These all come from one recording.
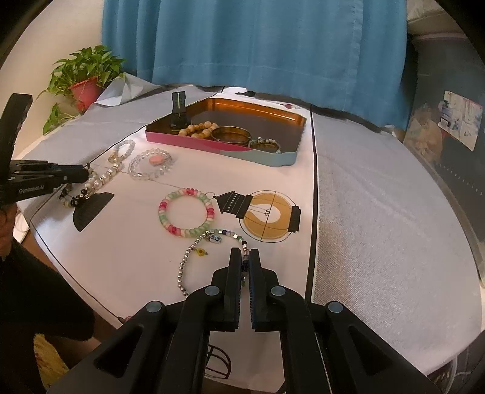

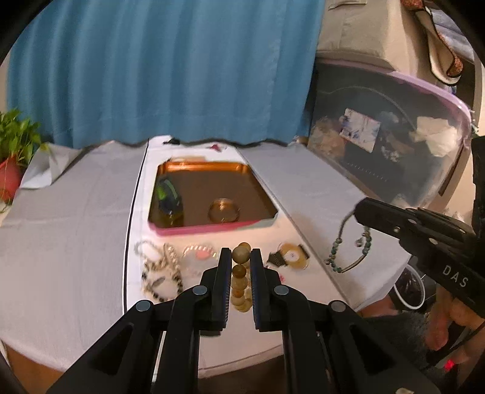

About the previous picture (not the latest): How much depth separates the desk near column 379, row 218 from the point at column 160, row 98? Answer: roughly 34.7 cm
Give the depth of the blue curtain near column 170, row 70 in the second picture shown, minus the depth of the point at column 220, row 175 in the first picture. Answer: 26.9 cm
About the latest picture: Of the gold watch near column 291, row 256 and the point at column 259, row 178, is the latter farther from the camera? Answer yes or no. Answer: yes
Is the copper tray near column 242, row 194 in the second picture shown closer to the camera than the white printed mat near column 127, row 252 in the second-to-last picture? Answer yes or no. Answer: no
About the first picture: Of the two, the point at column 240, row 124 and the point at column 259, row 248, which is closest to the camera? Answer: the point at column 259, row 248
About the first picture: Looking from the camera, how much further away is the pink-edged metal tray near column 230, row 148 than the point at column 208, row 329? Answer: roughly 16.2 cm
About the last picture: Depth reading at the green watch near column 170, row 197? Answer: roughly 32.1 cm
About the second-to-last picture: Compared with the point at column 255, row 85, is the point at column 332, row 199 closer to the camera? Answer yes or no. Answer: yes
